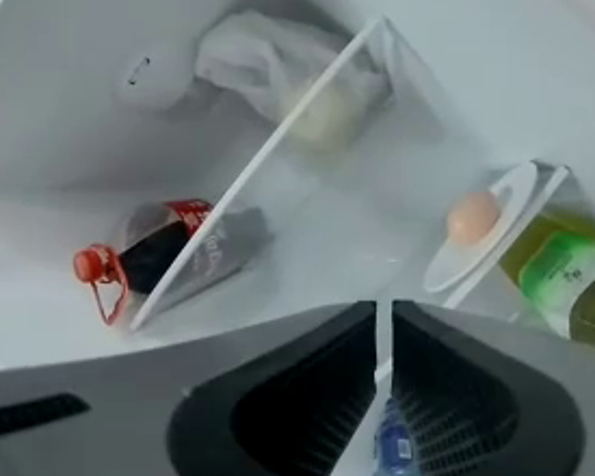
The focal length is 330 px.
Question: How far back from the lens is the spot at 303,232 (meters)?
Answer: around 0.58 m

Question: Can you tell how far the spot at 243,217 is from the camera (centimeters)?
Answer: around 52 cm

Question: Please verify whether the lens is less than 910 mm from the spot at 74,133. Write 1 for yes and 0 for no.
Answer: 1

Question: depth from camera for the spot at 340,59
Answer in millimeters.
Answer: around 237 mm

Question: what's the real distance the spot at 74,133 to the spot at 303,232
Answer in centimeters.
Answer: around 37 cm

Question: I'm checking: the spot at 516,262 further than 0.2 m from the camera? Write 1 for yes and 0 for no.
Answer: 1

